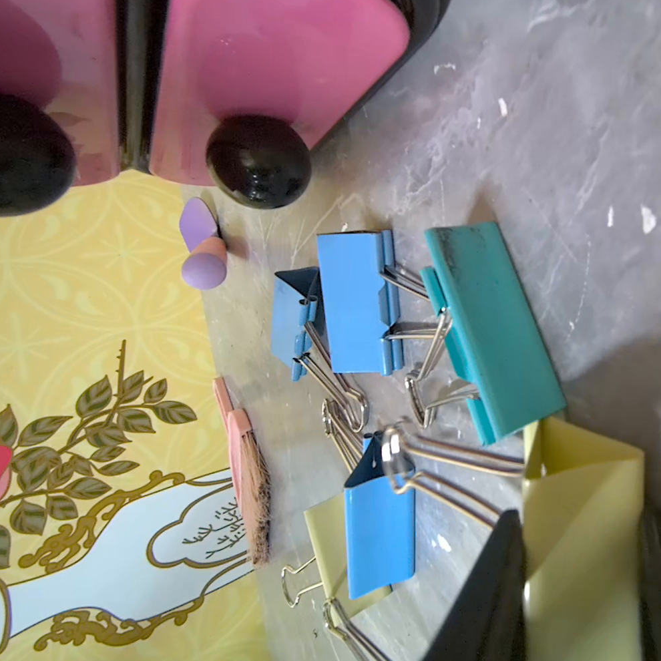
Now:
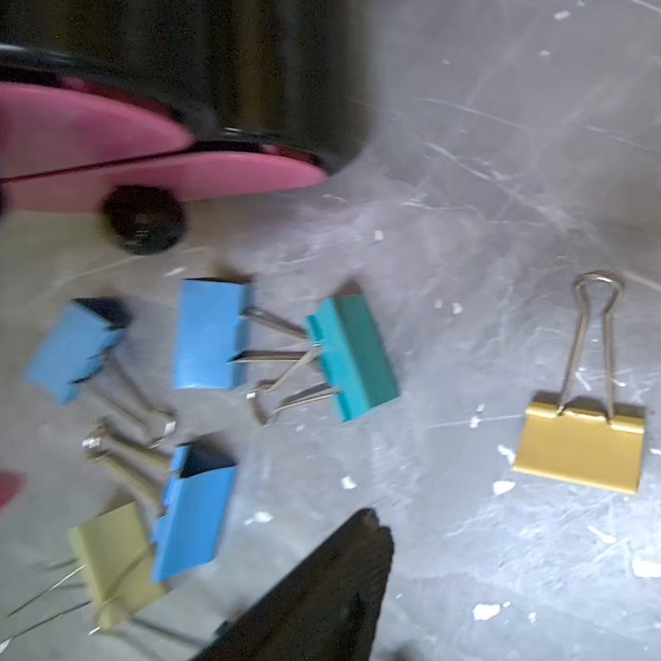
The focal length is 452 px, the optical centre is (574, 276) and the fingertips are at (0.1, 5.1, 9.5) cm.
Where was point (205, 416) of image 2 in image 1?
[386, 401]
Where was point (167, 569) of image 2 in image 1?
[359, 588]
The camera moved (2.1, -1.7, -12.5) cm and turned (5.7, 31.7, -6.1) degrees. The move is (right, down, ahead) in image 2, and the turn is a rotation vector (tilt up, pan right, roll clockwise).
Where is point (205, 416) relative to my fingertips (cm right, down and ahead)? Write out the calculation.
In image 1: (386, 401)
Lens distortion: small
With the camera's turn undone = (386, 401) rotated by (-5.7, -31.7, 6.1) degrees = (-108, 493)
Disparity in x = -108 - 205 = -313 px
Pixels from centre = -108 - 574 = -682 px
Depth = (focal length * move right - pixels from centre * move ahead) / disparity = (452 * 2.1 - (-682) * (-12.5)) / (-313) = (949.2 - 8525) / (-313) = -7575.8 / (-313) = 24.2 cm
Right of the camera ≈ -19.9 cm
Down from the camera ≈ 7.0 cm
Offset = (right, down, depth) - fingertips = (-19.9, 7.0, 24.2) - (0.1, 5.1, 9.5) = (-20.0, 1.9, 14.7) cm
Between the fingers? no
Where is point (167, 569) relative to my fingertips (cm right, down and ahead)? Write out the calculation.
In image 1: (359, 588)
Lens distortion: small
With the camera's turn undone = (359, 588) rotated by (-5.7, -31.7, 6.1) degrees = (-288, 880)
Disparity in x = -288 - 167 = -455 px
Pixels from centre = -288 - 574 = -862 px
Depth = (focal length * move right - pixels from centre * move ahead) / disparity = (452 * 2.1 - (-862) * (-12.5)) / (-455) = (949.2 - 10775) / (-455) = -9825.8 / (-455) = 21.6 cm
Right of the camera ≈ -19.6 cm
Down from the camera ≈ 13.1 cm
Offset = (right, down, depth) - fingertips = (-19.6, 13.1, 21.6) - (0.1, 5.1, 9.5) = (-19.7, 8.0, 12.1) cm
Between the fingers? no
